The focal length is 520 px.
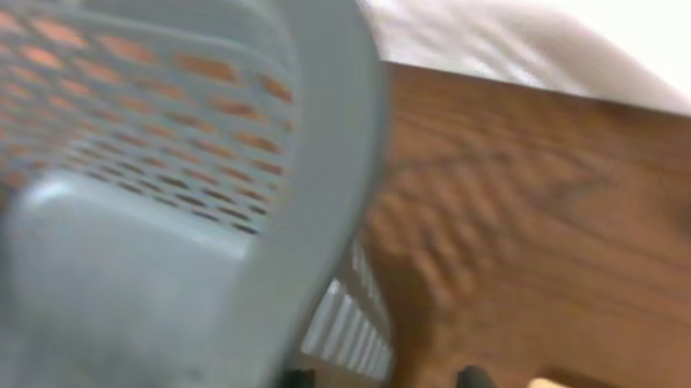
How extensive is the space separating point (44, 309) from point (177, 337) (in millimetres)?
115

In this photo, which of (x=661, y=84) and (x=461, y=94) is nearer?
(x=661, y=84)

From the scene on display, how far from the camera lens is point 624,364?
31.2cm

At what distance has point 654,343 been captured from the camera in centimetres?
31.2

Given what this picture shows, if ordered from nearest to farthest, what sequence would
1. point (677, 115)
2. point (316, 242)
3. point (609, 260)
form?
1. point (316, 242)
2. point (609, 260)
3. point (677, 115)

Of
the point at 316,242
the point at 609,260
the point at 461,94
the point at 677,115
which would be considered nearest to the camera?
the point at 316,242

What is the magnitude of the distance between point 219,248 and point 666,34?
1.087 feet

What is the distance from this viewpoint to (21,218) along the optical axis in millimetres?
442

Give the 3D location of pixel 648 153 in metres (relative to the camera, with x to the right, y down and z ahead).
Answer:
(0.222, -0.030, 0.365)

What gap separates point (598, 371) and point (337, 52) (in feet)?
0.952

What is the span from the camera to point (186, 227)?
400mm

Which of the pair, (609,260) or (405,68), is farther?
(405,68)

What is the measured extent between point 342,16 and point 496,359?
0.277 metres

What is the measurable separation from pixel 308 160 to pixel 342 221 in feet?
0.056

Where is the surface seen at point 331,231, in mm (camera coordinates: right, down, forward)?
(-3, 8, 106)

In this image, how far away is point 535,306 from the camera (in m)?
0.344

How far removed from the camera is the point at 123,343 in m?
0.384

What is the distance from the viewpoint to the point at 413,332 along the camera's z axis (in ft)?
1.188

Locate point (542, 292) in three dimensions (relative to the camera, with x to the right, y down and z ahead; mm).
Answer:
(136, 68, 347)

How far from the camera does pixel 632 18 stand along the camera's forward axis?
31.4 cm

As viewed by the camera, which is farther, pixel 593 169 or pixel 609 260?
pixel 593 169

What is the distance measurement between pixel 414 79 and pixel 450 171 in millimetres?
96

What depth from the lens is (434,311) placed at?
0.364 m
